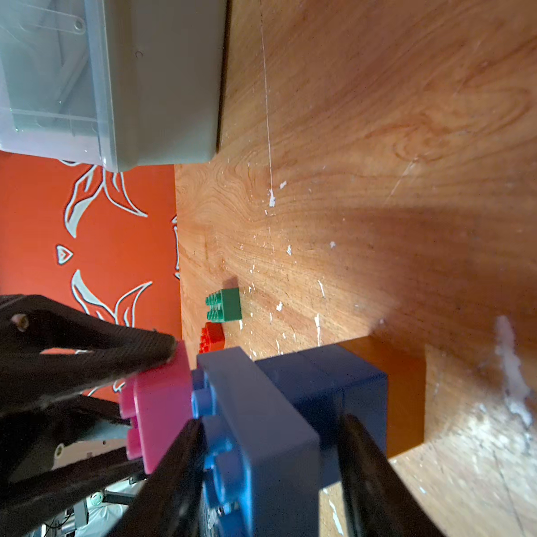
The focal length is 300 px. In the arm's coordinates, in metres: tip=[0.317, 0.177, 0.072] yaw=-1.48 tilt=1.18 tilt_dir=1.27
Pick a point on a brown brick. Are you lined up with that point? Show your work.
Brown brick: pixel (401, 395)
Where the gripper would land if lowered vertically: (381, 402)
Gap right in the picture ≈ 0.005 m
Gap up in the picture ≈ 0.004 m
Picture right, in the arm's axes = (cos(yaw), sin(yaw)) = (cos(-1.48), sin(-1.48)) = (0.091, -0.996)
Picture up, in the arm's axes = (-sin(yaw), cos(yaw)) = (0.996, 0.091)
Move = gap right × picture right + gap up × picture up = 0.005 × (0.091, -0.996) + 0.004 × (0.996, 0.091) = (0.004, -0.005) m
Goal = tip + move = (0.317, 0.177) + (0.004, -0.005) = (0.321, 0.172) m
Length of the move = √(0.004² + (-0.005)²) = 0.006 m
Lined up (within 0.02 m)? 0.006 < 0.02, so yes
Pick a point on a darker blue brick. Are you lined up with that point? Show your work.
Darker blue brick: pixel (325, 395)
Where the gripper would land if lowered vertically: (381, 402)
Gap right in the picture ≈ 0.005 m (measured parallel to the ground, though from here the point appears left of the landing spot)
Gap up in the picture ≈ 0.011 m
Picture right, in the arm's axes = (cos(yaw), sin(yaw)) = (cos(-1.48), sin(-1.48)) = (0.091, -0.996)
Picture up, in the arm's axes = (-sin(yaw), cos(yaw)) = (0.996, 0.091)
Move = gap right × picture right + gap up × picture up = 0.005 × (0.091, -0.996) + 0.011 × (0.996, 0.091) = (0.011, -0.004) m
Goal = tip + move = (0.317, 0.177) + (0.011, -0.004) = (0.328, 0.173) m
Length of the move = √(0.011² + (-0.004)²) = 0.012 m
Lined up (within 0.02 m)? 0.012 < 0.02, so yes
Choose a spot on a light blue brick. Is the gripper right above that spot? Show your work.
Light blue brick: pixel (261, 431)
Where the gripper would land if lowered vertically: (381, 402)
Gap right in the picture ≈ 0.015 m (measured parallel to the ground, though from here the point appears left of the landing spot)
Gap up in the picture ≈ 0.012 m (measured parallel to the ground, though from here the point appears below the landing spot)
Picture right, in the arm's axes = (cos(yaw), sin(yaw)) = (cos(-1.48), sin(-1.48)) = (0.091, -0.996)
Picture up, in the arm's axes = (-sin(yaw), cos(yaw)) = (0.996, 0.091)
Move = gap right × picture right + gap up × picture up = 0.015 × (0.091, -0.996) + 0.012 × (0.996, 0.091) = (0.013, -0.014) m
Goal = tip + move = (0.317, 0.177) + (0.013, -0.014) = (0.330, 0.163) m
Length of the move = √(0.013² + (-0.014)²) = 0.019 m
Lined up (within 0.02 m)? 0.019 < 0.02, so yes
